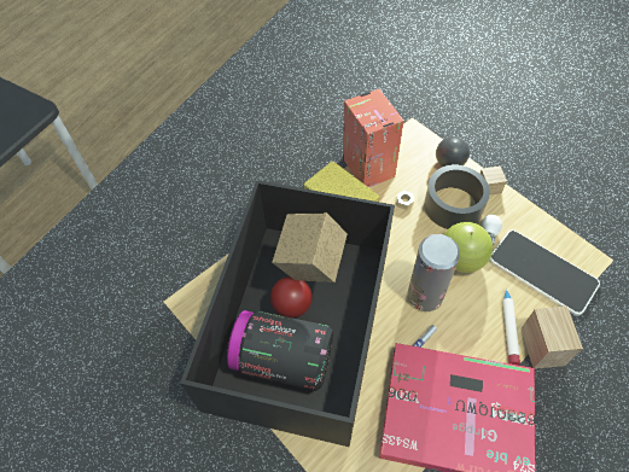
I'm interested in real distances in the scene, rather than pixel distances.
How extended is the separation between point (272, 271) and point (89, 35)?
212.8cm

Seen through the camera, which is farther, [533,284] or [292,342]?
[533,284]

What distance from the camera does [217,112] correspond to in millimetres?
1030

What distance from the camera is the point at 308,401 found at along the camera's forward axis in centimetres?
73.6

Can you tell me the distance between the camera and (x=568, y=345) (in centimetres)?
70.3

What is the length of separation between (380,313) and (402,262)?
93 millimetres

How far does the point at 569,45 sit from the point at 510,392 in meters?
0.764

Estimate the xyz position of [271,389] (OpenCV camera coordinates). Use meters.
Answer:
(-0.058, 0.205, 0.746)

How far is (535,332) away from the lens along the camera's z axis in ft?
2.414

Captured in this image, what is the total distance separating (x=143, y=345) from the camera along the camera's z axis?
0.787 m

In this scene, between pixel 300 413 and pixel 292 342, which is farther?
pixel 292 342

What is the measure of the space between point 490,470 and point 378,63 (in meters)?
0.764

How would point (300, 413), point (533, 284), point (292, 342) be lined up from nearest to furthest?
point (300, 413), point (292, 342), point (533, 284)

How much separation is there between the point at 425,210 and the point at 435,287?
198mm

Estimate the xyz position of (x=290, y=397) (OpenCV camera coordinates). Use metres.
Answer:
(-0.032, 0.215, 0.739)

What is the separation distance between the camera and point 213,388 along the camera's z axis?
63.0 cm

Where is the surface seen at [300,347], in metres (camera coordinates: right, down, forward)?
(-0.018, 0.138, 0.688)

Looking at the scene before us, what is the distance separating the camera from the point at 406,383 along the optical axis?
722mm

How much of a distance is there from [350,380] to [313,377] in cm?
8.4

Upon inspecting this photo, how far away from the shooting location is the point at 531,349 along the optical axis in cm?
75.3

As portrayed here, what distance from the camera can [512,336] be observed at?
0.764 m

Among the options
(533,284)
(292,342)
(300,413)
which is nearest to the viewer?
(300,413)
